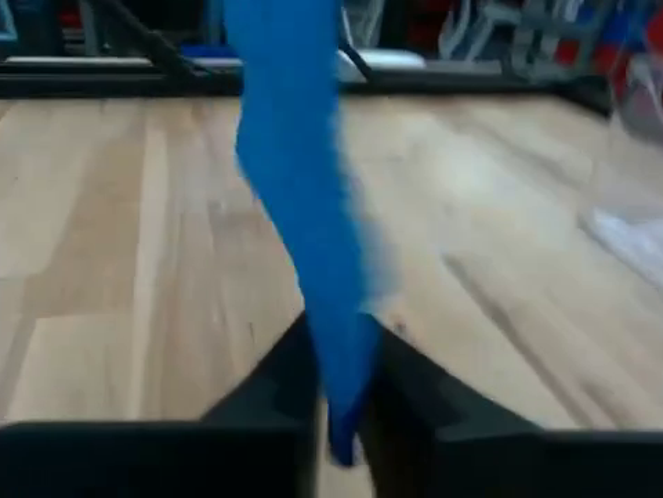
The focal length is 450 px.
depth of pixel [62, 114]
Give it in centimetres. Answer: 41.2cm.
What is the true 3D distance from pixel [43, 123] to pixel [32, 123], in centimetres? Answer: 0.9cm.
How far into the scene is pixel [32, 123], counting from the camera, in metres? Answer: 0.386m.
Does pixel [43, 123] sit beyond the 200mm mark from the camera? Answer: Yes.
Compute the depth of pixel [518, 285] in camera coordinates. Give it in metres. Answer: 0.268m.
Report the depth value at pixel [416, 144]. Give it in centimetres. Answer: 43.5cm.
